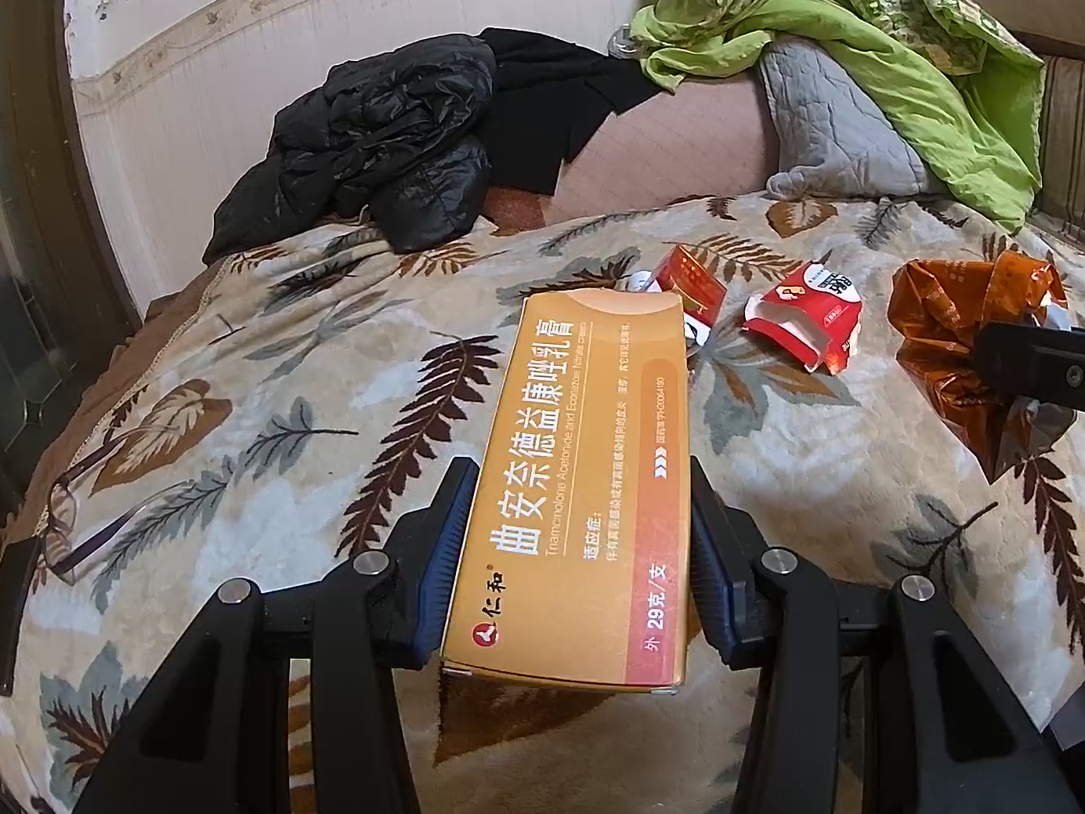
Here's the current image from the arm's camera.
Find the true width of the long orange medicine box seen at <571, 577>. In centimeters, please.
4.5
